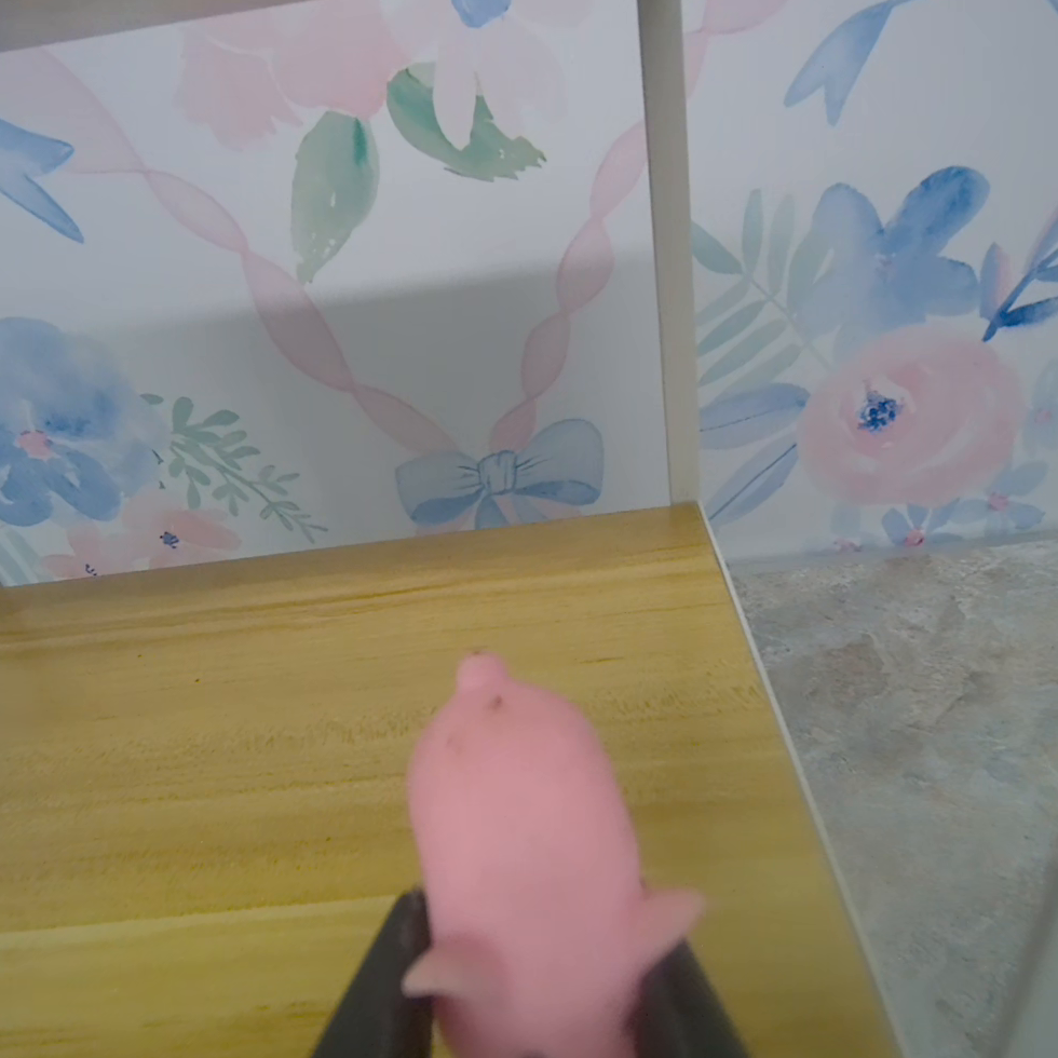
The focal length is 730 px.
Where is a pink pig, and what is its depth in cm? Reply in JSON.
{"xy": [553, 928], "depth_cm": 8.0}
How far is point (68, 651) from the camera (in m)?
0.252
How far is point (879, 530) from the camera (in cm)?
52.2
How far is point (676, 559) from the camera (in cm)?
24.6
